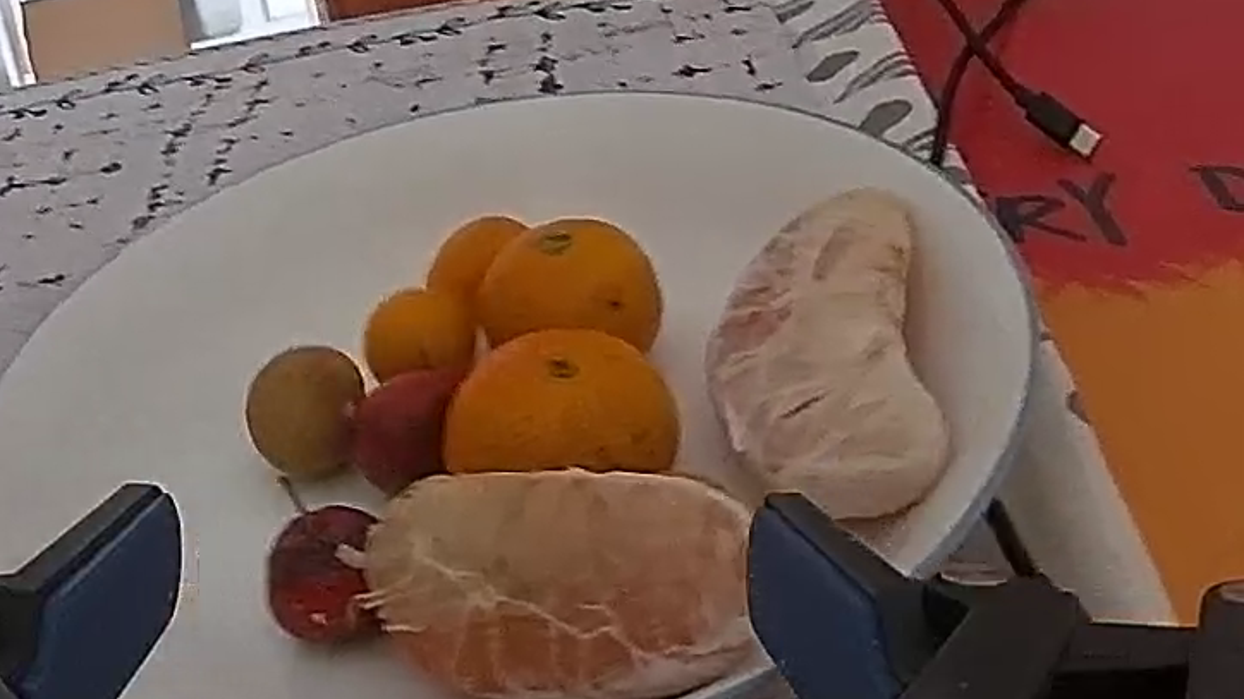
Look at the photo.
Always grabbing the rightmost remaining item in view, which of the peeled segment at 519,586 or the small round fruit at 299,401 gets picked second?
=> The small round fruit.
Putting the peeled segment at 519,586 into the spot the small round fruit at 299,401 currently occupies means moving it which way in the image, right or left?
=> Left.
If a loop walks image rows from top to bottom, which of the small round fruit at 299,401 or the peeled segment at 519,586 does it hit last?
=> The peeled segment.
